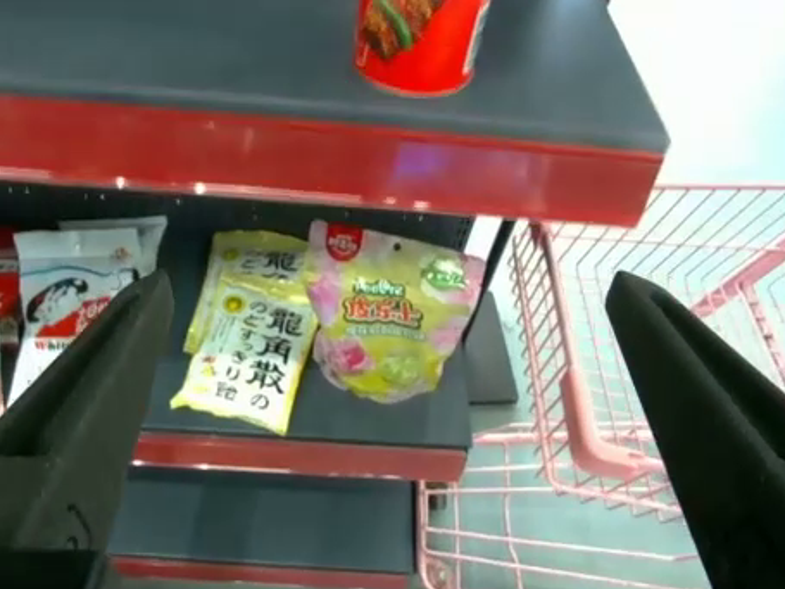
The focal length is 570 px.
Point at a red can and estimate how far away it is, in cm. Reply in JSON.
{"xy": [423, 45], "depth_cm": 26.7}
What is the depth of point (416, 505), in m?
0.957
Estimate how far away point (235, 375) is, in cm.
62.7
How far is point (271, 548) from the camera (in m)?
0.912
